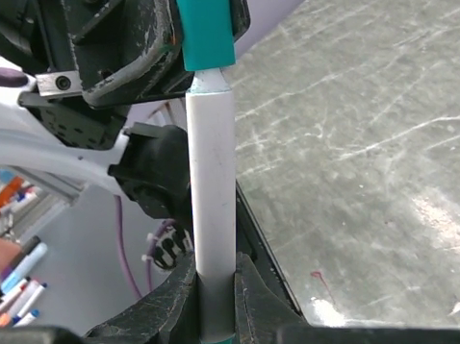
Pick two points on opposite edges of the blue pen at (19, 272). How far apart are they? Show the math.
Actual span ≈ 12.0 cm
Edge pixels: (2, 291), (45, 244)
Span in pixels = √((45 − 2)² + (291 − 244)²) = 64 px
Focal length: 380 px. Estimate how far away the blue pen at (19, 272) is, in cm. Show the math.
Depth = focal length × actual span / span in pixels = 380 × 12.0 / 64 = 71.2 cm
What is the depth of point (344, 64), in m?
0.48
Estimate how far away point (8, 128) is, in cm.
33.6
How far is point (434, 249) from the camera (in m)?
0.32
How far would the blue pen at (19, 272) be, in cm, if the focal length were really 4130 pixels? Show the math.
Depth = focal length × actual span / span in pixels = 4130 × 12.0 / 64 = 774.4 cm
